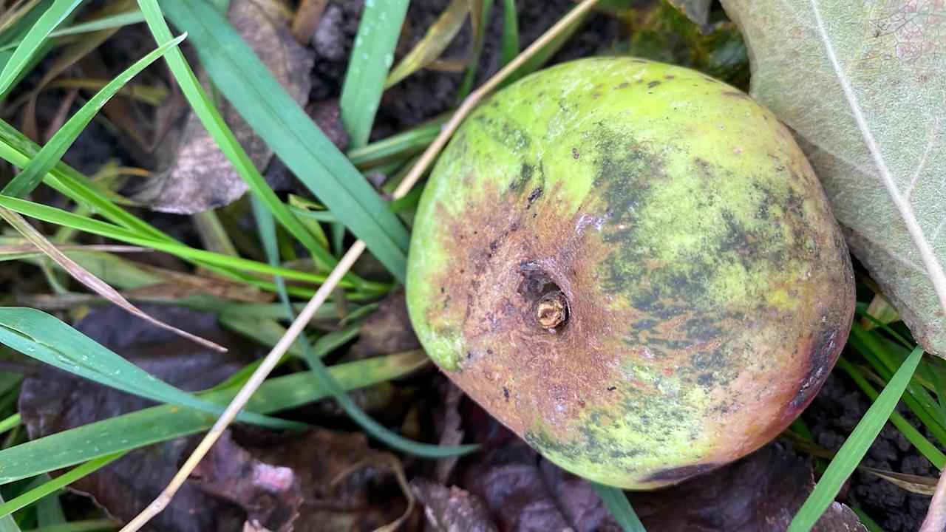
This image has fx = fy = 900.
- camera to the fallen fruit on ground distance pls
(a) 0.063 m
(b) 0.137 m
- (b)
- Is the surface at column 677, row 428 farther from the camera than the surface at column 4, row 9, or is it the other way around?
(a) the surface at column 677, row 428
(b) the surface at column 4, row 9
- (b)
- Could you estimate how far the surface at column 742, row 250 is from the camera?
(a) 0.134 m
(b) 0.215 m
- (a)
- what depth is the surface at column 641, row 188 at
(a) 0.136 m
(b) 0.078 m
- (a)
